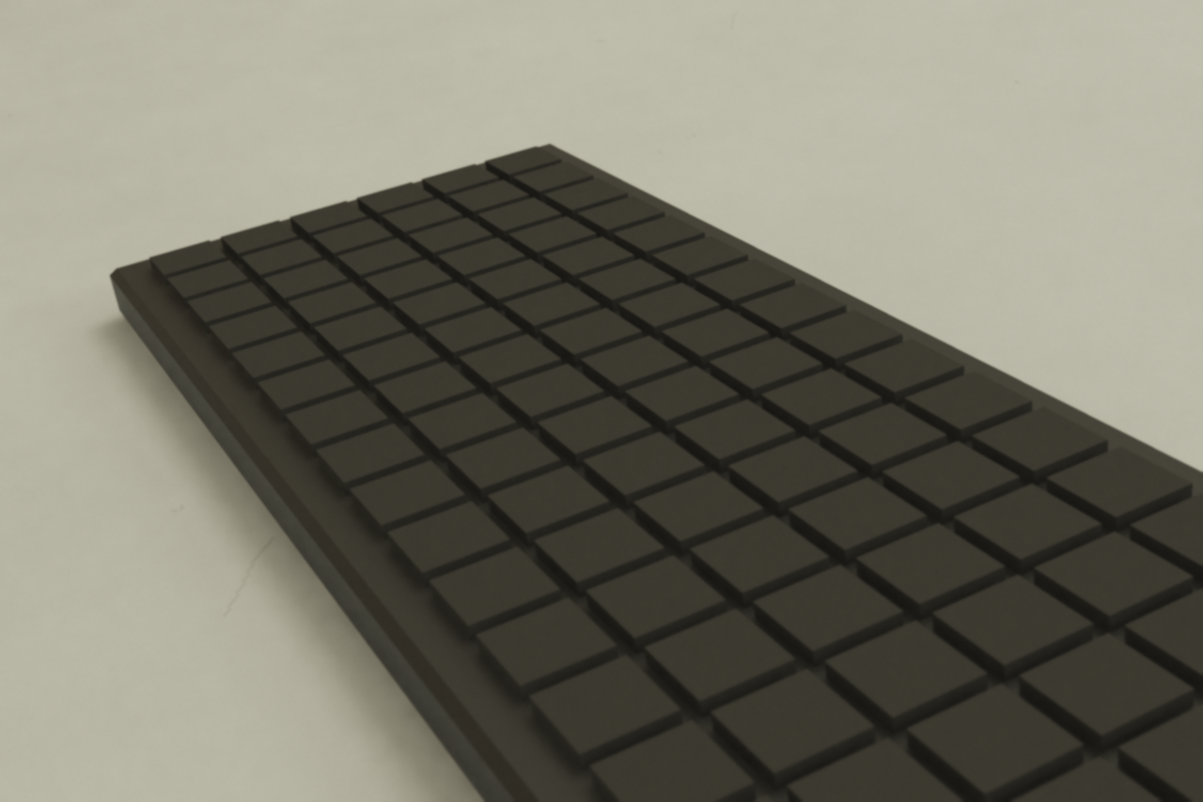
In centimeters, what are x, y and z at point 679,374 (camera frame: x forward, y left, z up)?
(32.4, -1.5, 0.5)

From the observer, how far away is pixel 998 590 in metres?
0.246

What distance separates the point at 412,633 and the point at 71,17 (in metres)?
0.612

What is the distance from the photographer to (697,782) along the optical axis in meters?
0.216

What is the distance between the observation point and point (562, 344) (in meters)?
0.343

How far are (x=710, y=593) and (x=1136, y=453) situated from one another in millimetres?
81

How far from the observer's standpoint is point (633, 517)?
0.283 metres

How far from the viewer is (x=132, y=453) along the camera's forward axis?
36.3cm

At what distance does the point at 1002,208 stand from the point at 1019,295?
2.13 inches

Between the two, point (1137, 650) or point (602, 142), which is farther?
point (602, 142)

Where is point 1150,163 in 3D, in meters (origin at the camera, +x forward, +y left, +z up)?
(0.437, -0.145, 0.063)

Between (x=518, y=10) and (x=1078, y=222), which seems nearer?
(x=1078, y=222)

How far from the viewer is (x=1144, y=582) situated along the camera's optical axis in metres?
0.242

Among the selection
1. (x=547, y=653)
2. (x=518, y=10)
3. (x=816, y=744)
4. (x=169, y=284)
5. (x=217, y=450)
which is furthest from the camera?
(x=518, y=10)

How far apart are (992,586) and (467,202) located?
8.64 inches

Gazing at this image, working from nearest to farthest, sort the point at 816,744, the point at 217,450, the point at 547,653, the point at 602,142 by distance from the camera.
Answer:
the point at 816,744 < the point at 547,653 < the point at 217,450 < the point at 602,142

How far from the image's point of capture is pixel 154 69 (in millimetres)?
674

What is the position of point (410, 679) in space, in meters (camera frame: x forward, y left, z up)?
(0.260, 0.030, -0.044)

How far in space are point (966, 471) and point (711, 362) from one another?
0.218ft

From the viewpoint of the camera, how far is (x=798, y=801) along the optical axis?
0.212 metres

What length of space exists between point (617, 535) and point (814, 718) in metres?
0.059

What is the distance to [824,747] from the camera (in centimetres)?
21.9
